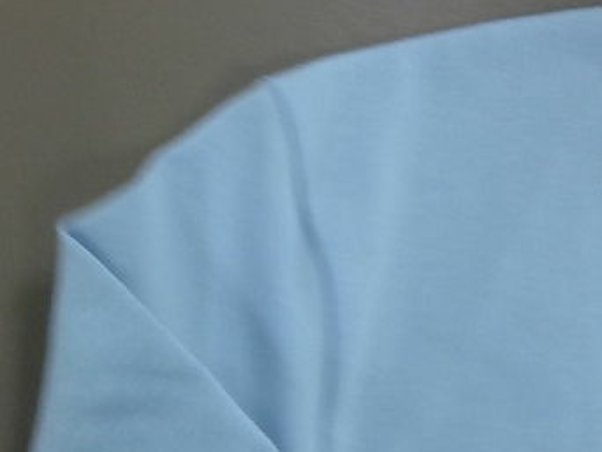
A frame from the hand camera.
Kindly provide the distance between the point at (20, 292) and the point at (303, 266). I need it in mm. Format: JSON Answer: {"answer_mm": 75}
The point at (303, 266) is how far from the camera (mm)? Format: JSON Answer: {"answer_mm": 227}
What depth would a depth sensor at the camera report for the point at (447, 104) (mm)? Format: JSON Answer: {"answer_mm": 258}
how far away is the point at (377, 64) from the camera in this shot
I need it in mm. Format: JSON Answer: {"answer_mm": 253}
